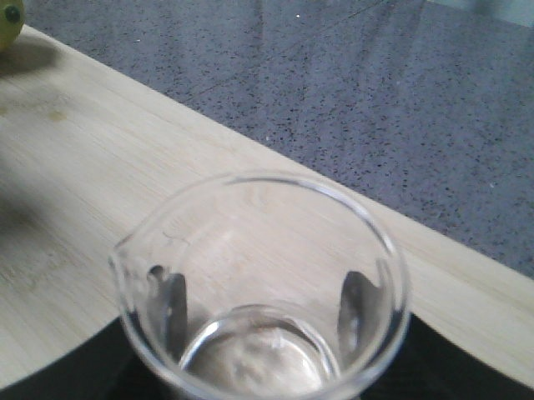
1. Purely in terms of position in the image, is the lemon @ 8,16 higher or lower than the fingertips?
Higher
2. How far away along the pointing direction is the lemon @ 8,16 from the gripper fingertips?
14.3 centimeters
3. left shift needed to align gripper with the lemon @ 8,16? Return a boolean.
True
